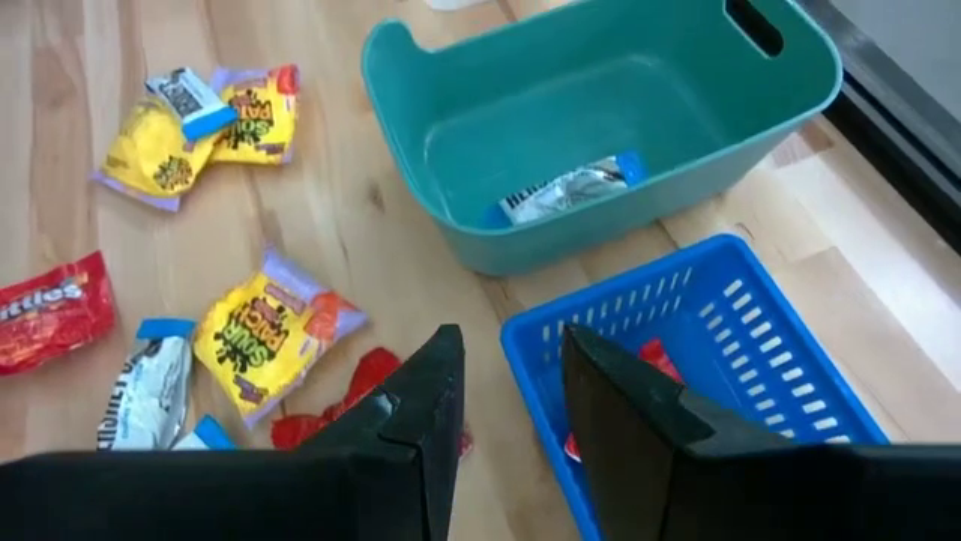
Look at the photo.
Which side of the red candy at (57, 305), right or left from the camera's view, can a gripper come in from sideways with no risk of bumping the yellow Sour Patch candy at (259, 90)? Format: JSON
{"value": "left"}
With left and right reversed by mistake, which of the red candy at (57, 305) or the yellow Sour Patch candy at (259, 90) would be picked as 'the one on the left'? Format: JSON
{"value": "the yellow Sour Patch candy"}
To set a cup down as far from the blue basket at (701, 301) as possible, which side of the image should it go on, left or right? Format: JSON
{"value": "left"}
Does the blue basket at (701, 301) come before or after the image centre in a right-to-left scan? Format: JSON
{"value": "before"}
